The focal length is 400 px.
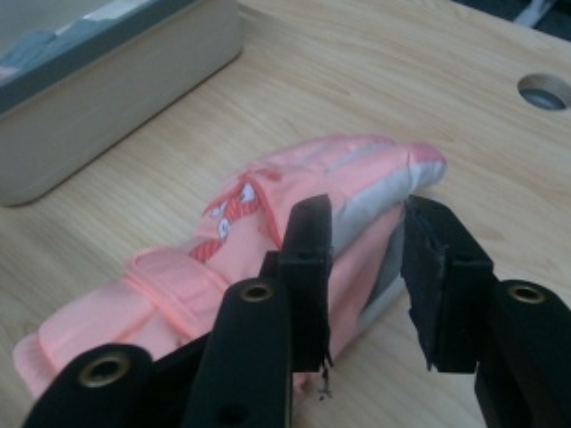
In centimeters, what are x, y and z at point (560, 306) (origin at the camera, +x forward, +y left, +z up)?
(6.3, -4.6, -1.6)

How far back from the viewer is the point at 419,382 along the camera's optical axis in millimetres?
215

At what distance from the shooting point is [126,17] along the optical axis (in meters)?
0.28

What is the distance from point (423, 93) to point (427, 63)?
42 mm

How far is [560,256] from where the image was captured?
246 millimetres

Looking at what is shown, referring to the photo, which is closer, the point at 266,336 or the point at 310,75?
the point at 266,336

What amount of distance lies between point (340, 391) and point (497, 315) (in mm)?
173

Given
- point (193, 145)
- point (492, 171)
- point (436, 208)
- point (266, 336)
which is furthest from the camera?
point (193, 145)

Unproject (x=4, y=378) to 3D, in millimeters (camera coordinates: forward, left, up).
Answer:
(241, 155, -92)

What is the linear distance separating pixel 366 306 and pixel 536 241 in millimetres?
135

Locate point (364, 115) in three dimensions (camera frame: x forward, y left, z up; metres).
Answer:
(0.332, -0.066, 0.082)

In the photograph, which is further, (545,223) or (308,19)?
(308,19)

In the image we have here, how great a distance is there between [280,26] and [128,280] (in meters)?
0.33

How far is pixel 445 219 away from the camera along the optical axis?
0.293 feet

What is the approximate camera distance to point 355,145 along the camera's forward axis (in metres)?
0.20

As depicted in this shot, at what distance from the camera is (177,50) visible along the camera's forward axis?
0.32 metres

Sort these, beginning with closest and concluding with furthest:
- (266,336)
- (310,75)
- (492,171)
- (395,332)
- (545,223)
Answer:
(266,336) < (395,332) < (545,223) < (492,171) < (310,75)

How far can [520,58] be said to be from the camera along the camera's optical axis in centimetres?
35.9

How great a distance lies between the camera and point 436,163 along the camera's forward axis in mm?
196

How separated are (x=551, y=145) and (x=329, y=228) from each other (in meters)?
0.29

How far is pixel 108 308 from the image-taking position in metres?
0.17

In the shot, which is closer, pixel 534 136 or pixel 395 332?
pixel 395 332

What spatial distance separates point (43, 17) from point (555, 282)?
1.629 ft
